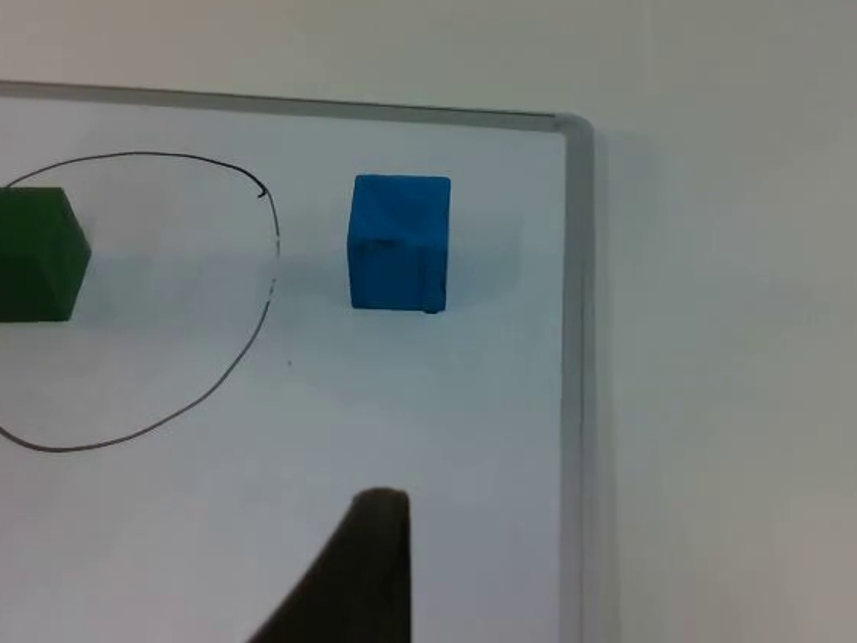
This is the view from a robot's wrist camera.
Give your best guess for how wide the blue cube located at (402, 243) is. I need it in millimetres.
49
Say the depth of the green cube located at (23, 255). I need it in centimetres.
44.0
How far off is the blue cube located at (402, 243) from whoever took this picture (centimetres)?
44.8
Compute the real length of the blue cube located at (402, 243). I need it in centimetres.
6.9
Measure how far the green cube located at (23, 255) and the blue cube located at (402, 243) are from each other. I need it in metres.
0.178
